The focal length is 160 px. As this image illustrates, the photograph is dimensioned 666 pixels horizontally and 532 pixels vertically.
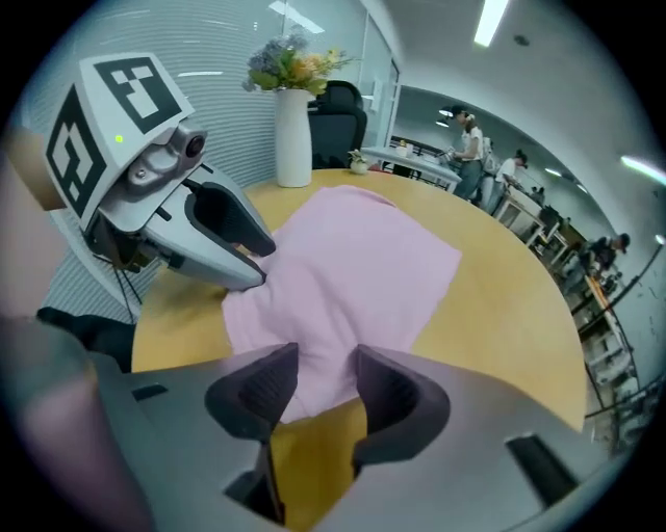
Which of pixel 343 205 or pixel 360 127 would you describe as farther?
pixel 360 127

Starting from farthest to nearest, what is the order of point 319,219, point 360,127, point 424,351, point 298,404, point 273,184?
point 360,127
point 273,184
point 319,219
point 424,351
point 298,404

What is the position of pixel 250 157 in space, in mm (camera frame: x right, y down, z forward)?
(-422, -594, 681)

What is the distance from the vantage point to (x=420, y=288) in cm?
12.6

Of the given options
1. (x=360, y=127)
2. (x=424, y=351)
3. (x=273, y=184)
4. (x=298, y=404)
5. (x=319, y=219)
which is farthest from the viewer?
(x=360, y=127)

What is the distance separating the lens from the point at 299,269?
0.127 metres

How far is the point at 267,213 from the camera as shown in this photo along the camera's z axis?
11.08 inches

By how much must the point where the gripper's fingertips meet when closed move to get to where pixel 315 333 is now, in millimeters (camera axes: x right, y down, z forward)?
(-3, -5, 5)

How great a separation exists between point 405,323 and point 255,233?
15.9cm

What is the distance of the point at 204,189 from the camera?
10.2cm

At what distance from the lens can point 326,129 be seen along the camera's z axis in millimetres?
622

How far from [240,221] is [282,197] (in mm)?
232

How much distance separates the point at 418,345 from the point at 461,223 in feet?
1.255

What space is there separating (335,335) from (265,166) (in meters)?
1.018

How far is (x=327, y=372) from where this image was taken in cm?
10.3

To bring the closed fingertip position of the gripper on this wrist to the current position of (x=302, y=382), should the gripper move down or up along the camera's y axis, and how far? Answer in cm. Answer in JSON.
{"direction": "down", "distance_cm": 3.2}

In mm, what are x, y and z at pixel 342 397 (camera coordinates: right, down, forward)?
(10, 98, 99)

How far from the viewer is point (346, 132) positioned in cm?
58.8

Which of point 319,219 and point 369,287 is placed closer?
point 369,287

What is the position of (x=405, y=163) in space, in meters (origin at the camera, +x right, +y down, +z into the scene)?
(0.699, -0.970, 1.207)

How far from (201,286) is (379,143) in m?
3.282

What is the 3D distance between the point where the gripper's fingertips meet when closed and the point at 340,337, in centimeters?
1.6

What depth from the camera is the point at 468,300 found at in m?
0.165

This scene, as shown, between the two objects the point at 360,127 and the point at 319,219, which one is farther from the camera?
the point at 360,127

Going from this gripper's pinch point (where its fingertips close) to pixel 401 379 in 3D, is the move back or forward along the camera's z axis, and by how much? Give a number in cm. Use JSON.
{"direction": "back", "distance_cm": 4.6}

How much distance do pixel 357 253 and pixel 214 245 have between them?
11.5 cm

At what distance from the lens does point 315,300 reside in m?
0.126
